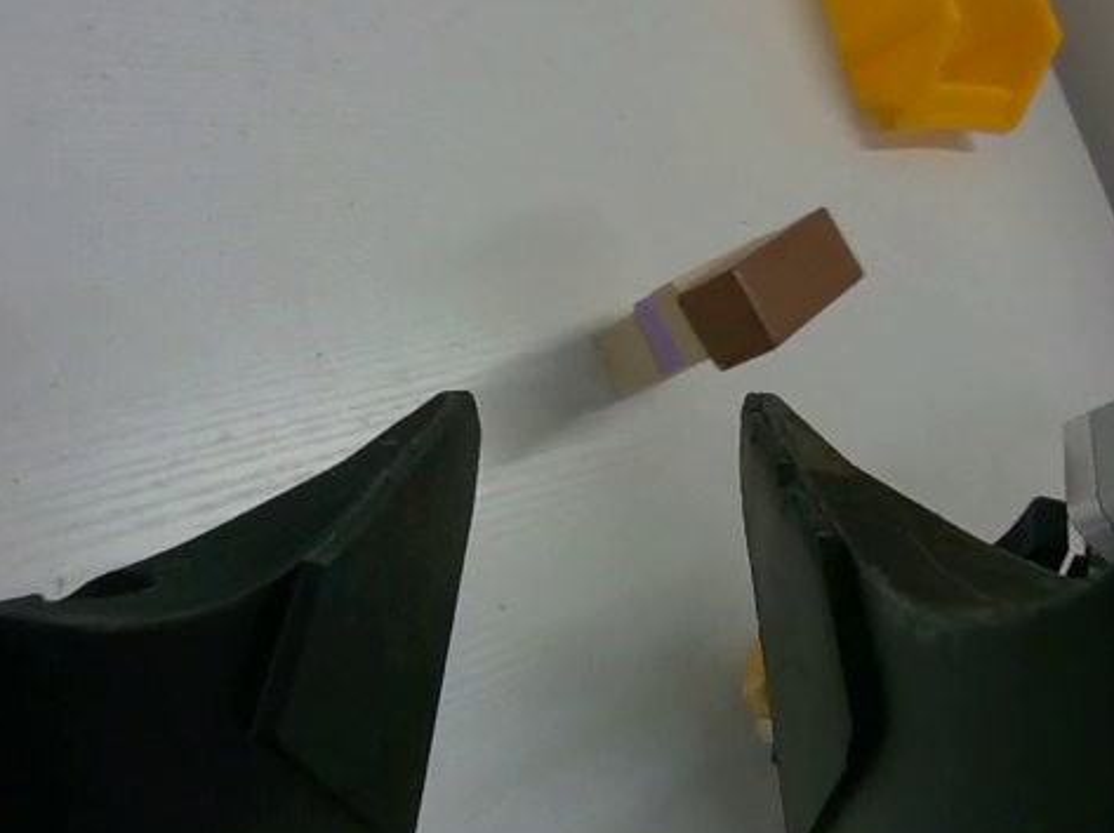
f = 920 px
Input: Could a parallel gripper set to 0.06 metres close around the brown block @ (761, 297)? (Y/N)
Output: Y
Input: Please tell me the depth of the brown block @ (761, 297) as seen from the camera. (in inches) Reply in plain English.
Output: The brown block @ (761, 297) sits 11.2 inches from the camera.
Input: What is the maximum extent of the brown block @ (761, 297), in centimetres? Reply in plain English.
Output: The estimated length of the brown block @ (761, 297) is 6.0 centimetres.
